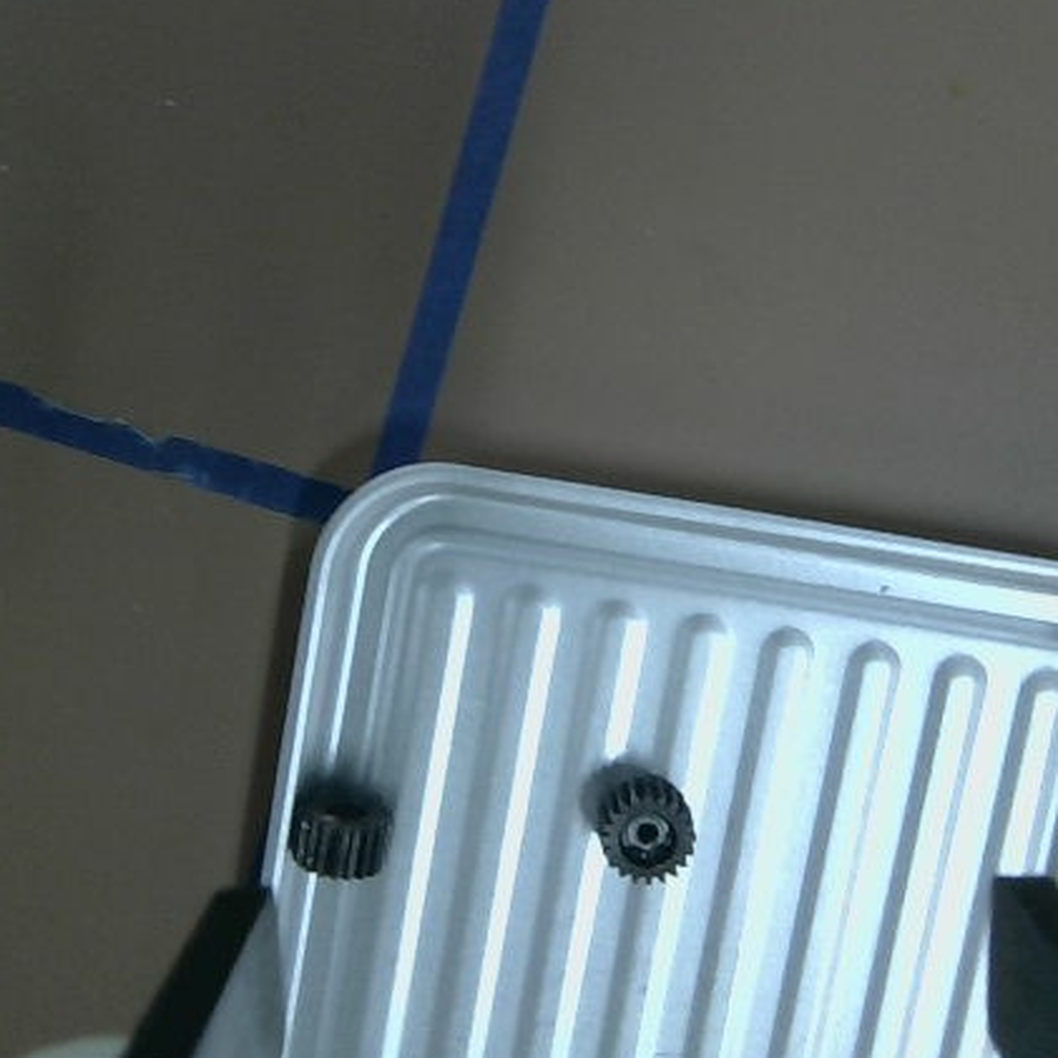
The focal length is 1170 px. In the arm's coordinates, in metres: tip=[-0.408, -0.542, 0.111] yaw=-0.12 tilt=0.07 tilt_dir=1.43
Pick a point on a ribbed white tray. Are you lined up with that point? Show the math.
Ribbed white tray: pixel (913, 717)
Where the gripper would land: (593, 718)
Error right in the picture ≈ 0.075 m
Error up in the picture ≈ -0.001 m
Picture right, in the arm's axes = (cos(yaw), sin(yaw)) = (cos(-0.12), sin(-0.12)) = (0.993, -0.120)
Picture up, in the arm's axes = (-sin(yaw), cos(yaw)) = (0.120, 0.993)
Move = error right × picture right + error up × picture up = 0.075 × (0.993, -0.120) + (-0.001) × (0.120, 0.993) = (0.074, -0.010) m
Goal = tip + move = (-0.408, -0.542) + (0.074, -0.010) = (-0.334, -0.552) m
Distance to move = √(0.074² + (-0.010)²) = 0.075 m
Lined up (within 0.02 m)? 0.075 ≥ 0.02, so no
